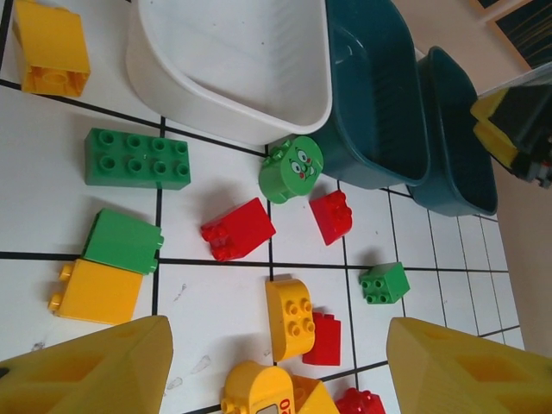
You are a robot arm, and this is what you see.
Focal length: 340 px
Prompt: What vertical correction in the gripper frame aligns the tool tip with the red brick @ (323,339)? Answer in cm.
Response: down by 16 centimeters

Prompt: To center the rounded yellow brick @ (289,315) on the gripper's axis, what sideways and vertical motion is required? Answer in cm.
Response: right by 1 centimeter / down by 12 centimeters

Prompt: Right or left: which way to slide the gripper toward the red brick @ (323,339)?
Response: right

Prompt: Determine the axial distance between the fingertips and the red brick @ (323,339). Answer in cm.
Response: 14 centimeters

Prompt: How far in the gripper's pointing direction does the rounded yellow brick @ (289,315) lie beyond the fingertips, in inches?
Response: 5 inches

